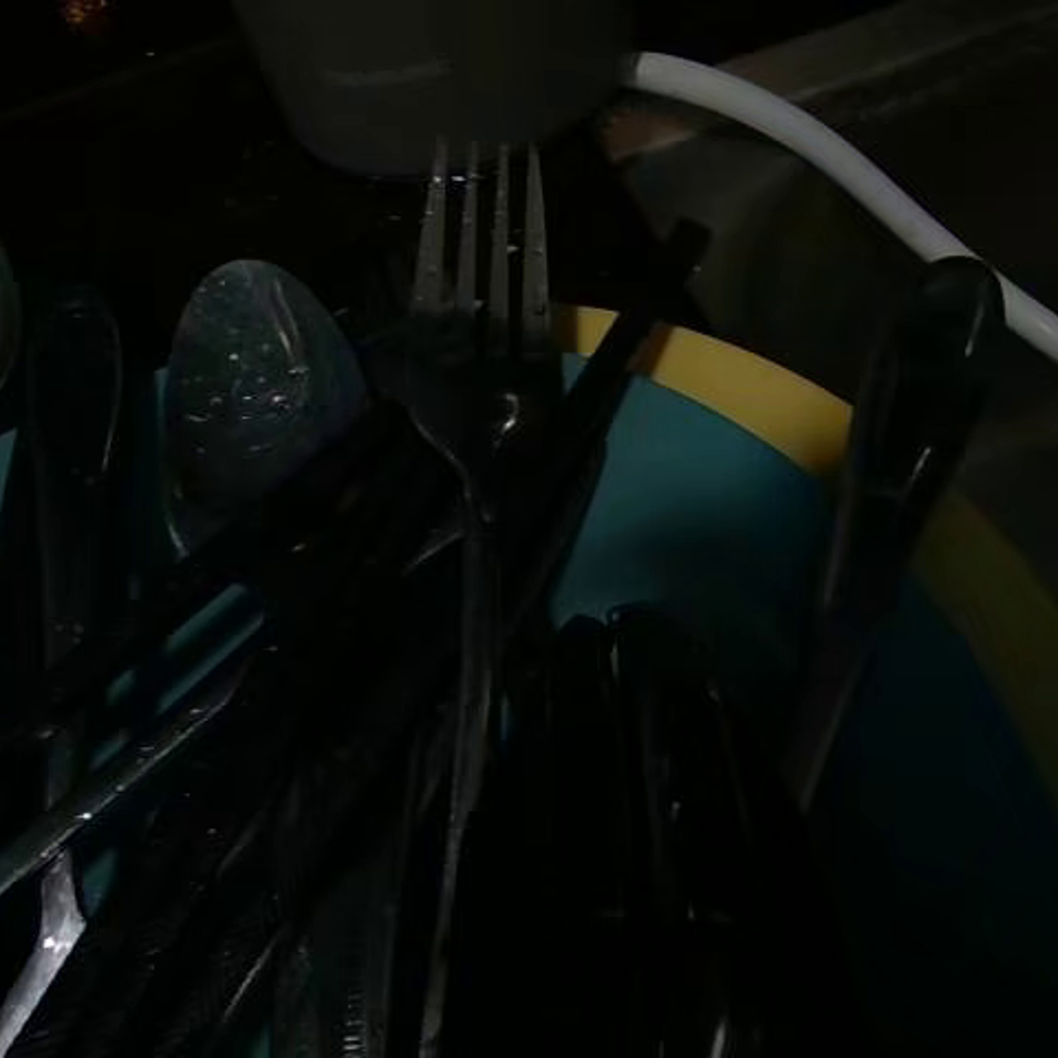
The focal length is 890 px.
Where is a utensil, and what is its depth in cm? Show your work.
Pixel: (922, 391)
Opposite edges: (791, 727), (973, 261)
Span in the image = sqrt((973 - 791)^2 + (727 - 261)^2) = 500 px
Real span ≈ 6.3 cm
Distance from the camera = focal length * real span / span in the image = 890 * 6.3 / 500 = 11.2 cm
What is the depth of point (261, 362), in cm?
16.0
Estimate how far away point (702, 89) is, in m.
0.261
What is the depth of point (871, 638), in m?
0.117
